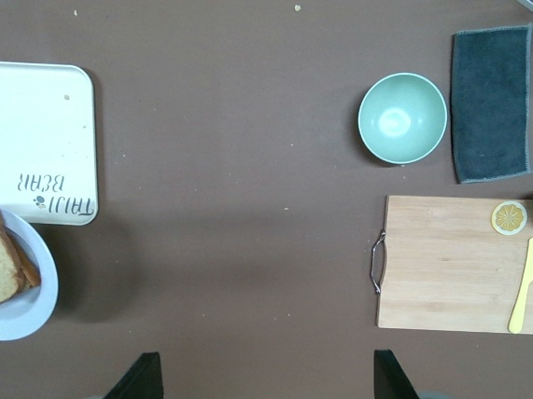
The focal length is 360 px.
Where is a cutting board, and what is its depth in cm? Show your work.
Location: (453, 272)
Edges: (476, 331), (481, 198)
Size in the image = √((481 - 476)² + (331 - 198)²) = 133 px
Actual size ≈ 23.8 cm
Depth = focal length · actual size / size in the image = 360 · 23.8 / 133 = 64.4 cm
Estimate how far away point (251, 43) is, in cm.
57.3
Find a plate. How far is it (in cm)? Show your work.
Location: (44, 171)
Edges: (44, 64), (44, 223)
Size in the image = 223 - 64 = 159 px
Actual size ≈ 26.5 cm
Depth = focal length · actual size / size in the image = 360 · 26.5 / 159 = 60.0 cm
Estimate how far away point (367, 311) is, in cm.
64.7
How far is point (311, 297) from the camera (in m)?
0.646
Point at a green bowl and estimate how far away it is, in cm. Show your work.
Location: (403, 112)
Edges: (402, 73), (402, 163)
Size in the image = 163 - 73 = 90 px
Actual size ≈ 13.4 cm
Depth = focal length · actual size / size in the image = 360 · 13.4 / 90 = 53.6 cm
